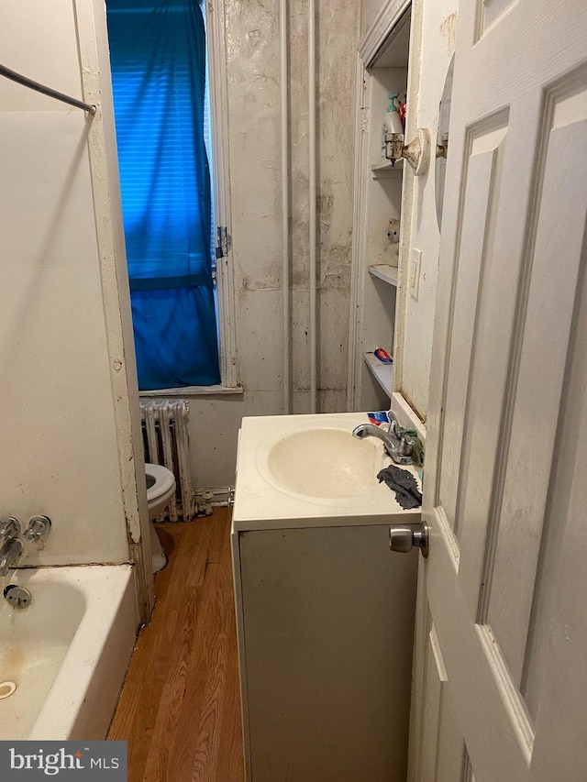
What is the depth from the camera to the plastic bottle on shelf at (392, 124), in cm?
198.0
